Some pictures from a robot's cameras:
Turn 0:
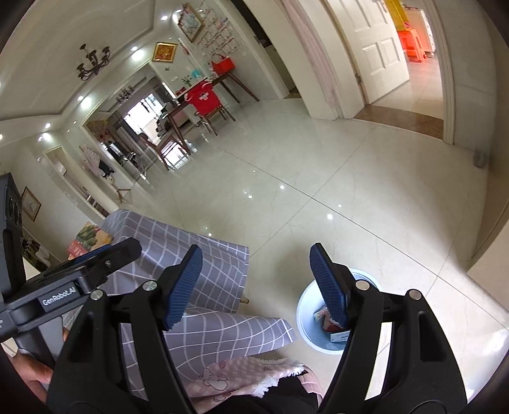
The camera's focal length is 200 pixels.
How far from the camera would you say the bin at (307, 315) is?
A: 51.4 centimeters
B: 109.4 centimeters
A
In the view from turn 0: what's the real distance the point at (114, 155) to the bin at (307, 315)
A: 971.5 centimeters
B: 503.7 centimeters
B
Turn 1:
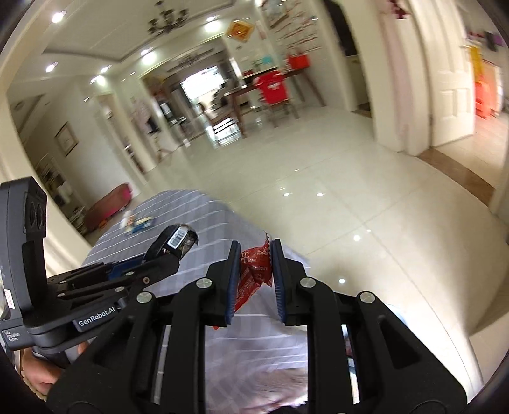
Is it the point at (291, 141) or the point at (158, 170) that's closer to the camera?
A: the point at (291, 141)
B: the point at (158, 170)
A
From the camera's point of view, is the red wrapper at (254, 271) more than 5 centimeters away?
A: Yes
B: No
A
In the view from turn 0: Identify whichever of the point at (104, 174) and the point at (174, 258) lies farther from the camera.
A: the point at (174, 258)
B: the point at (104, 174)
B
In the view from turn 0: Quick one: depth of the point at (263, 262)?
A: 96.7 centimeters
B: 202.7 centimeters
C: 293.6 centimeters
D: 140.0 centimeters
A
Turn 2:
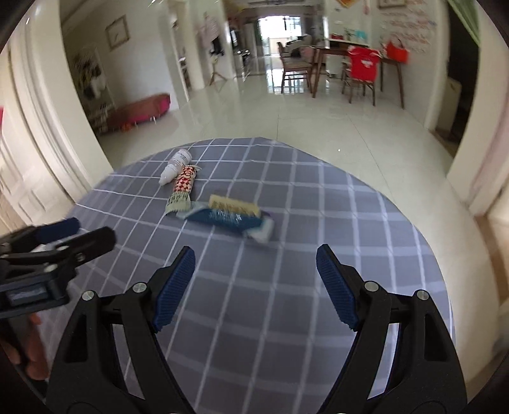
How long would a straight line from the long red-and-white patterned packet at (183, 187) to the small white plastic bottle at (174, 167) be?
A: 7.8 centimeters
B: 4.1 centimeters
B
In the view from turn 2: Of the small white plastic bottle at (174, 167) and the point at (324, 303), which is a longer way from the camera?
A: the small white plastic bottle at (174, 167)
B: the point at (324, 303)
A
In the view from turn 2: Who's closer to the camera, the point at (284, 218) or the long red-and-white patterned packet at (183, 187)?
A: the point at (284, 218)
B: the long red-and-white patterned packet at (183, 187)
A
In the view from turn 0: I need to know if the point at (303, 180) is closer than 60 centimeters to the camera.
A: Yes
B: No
B
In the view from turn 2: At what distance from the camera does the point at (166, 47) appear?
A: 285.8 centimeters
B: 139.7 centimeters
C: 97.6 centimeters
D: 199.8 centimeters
D
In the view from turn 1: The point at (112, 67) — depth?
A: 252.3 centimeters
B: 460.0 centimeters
A
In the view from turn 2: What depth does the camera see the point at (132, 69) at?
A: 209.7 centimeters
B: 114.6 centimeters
A
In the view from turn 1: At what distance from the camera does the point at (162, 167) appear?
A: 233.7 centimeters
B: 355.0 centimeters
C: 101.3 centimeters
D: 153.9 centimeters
B
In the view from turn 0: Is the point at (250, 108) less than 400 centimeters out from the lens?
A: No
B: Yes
B
